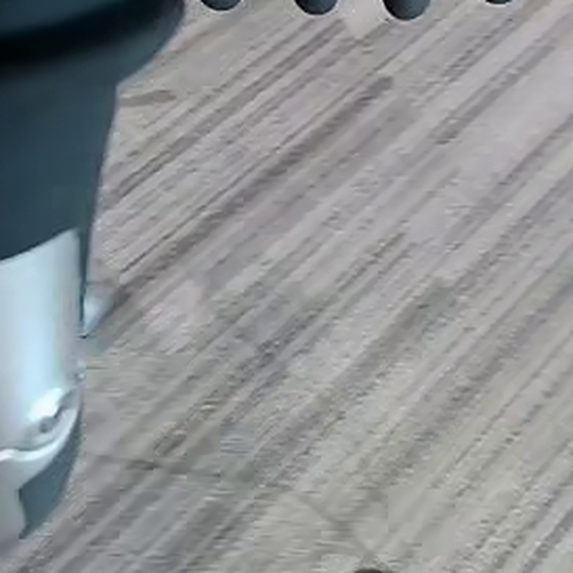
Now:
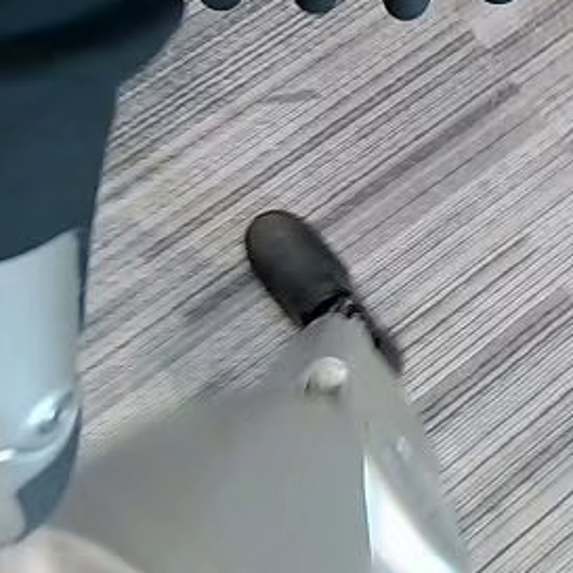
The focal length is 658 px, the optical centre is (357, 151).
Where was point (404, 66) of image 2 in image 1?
[271, 60]
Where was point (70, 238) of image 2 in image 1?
on the gripper
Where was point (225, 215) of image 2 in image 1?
hidden
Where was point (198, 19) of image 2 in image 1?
hidden
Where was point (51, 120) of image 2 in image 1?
on the gripper
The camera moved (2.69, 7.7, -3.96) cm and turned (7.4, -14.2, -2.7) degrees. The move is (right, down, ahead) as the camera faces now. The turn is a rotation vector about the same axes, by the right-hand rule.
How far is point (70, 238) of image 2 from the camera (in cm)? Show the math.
Same point in image 1: it moves with the camera, so can't triangulate
Depth: about 6.1 cm
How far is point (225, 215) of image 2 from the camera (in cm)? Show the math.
Same point in image 1: hidden, so can't triangulate
Depth: about 58.8 cm
